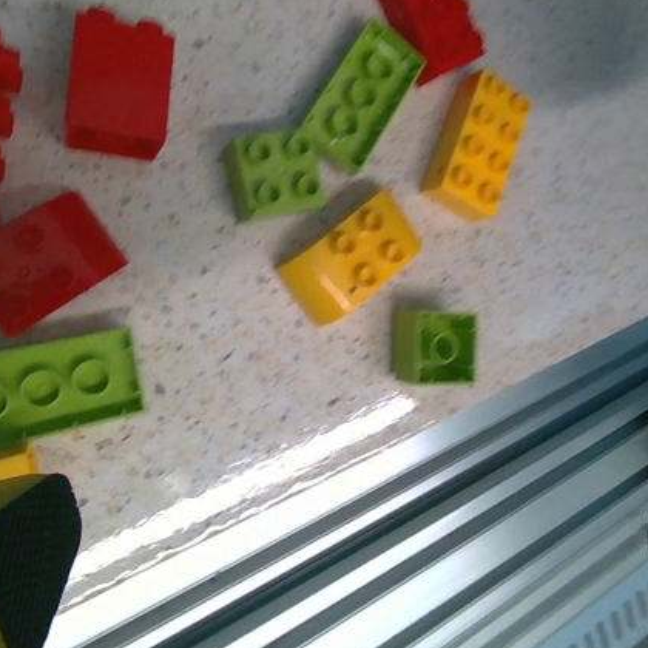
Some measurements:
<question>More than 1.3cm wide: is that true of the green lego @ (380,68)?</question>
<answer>yes</answer>
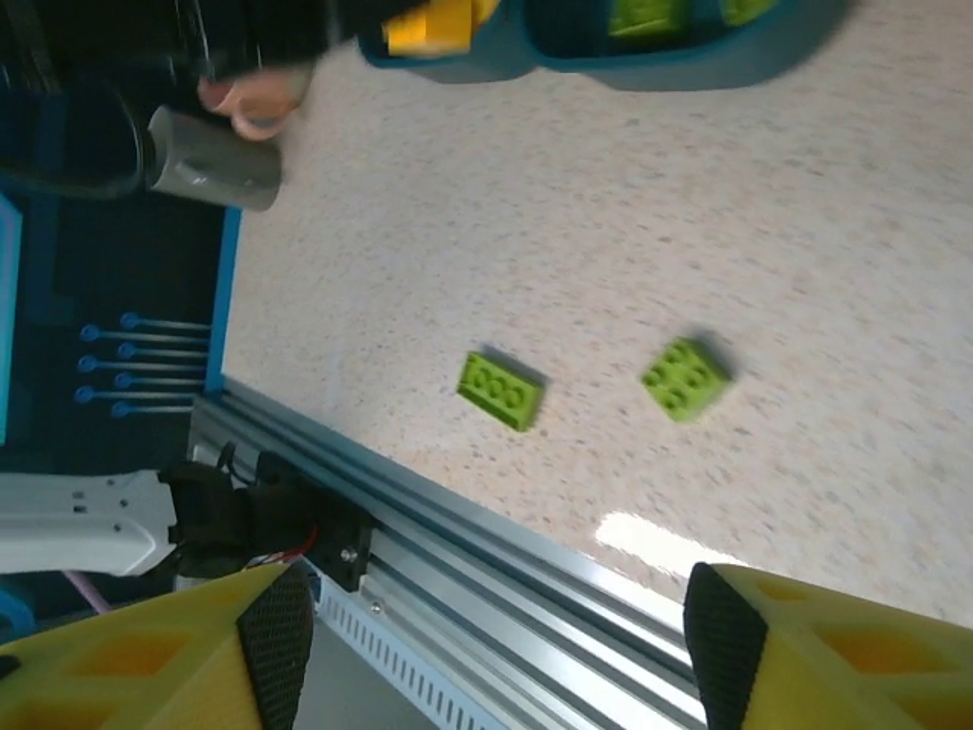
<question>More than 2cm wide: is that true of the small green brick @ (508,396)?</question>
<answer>yes</answer>
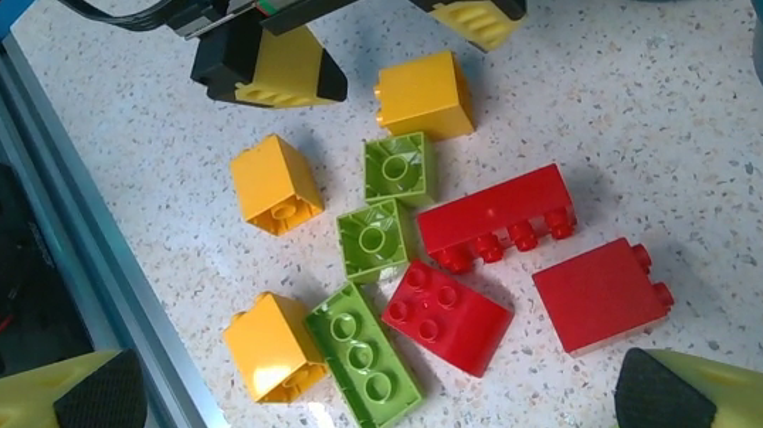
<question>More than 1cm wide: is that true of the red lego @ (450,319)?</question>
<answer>yes</answer>
